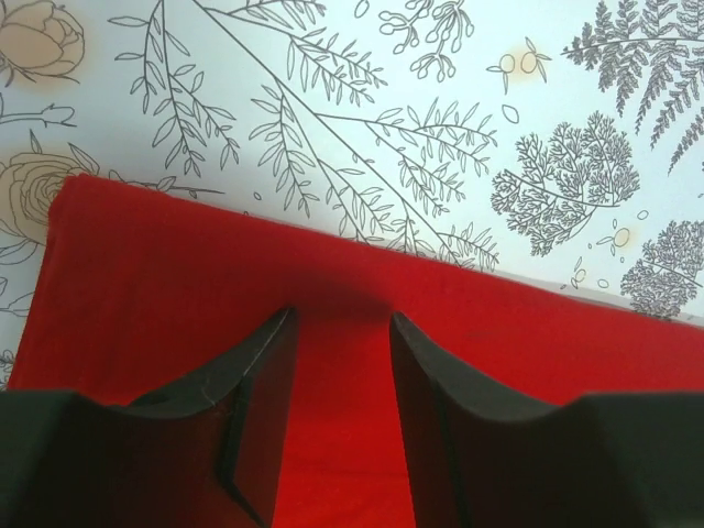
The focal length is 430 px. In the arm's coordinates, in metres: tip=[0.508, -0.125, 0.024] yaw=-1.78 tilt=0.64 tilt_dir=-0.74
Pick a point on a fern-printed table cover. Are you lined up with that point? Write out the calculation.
Fern-printed table cover: pixel (512, 138)
Spot straight below the gripper: (333, 313)
Gap right in the picture ~ 0.068 m
Gap up in the picture ~ 0.059 m
Picture right, in the arm's axes = (cos(yaw), sin(yaw)) = (cos(-1.78), sin(-1.78)) = (-0.208, -0.978)
Picture up, in the arm's axes = (-sin(yaw), cos(yaw)) = (0.978, -0.208)
Move = gap right * picture right + gap up * picture up = 0.068 * (-0.208, -0.978) + 0.059 * (0.978, -0.208) = (0.044, -0.079) m
Goal = tip + move = (0.508, -0.125) + (0.044, -0.079) = (0.552, -0.204) m
Distance to move = sqrt(0.044**2 + (-0.079)**2) = 0.090 m
Lined up (within 0.02 m)? 0.090 >= 0.02, so no
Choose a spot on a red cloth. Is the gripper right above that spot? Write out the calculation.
Red cloth: pixel (155, 281)
Spot straight below the gripper: (333, 313)
Gap right in the picture ~ -0.057 m
Gap up in the picture ~ 0.020 m
Picture right, in the arm's axes = (cos(yaw), sin(yaw)) = (cos(-1.78), sin(-1.78)) = (-0.208, -0.978)
Picture up, in the arm's axes = (-sin(yaw), cos(yaw)) = (0.978, -0.208)
Move = gap right * picture right + gap up * picture up = -0.057 * (-0.208, -0.978) + 0.020 * (0.978, -0.208) = (0.031, 0.052) m
Goal = tip + move = (0.508, -0.125) + (0.031, 0.052) = (0.539, -0.073) m
Distance to move = sqrt(0.031**2 + 0.052**2) = 0.061 m
Lined up (within 0.02 m)? 0.061 >= 0.02, so no
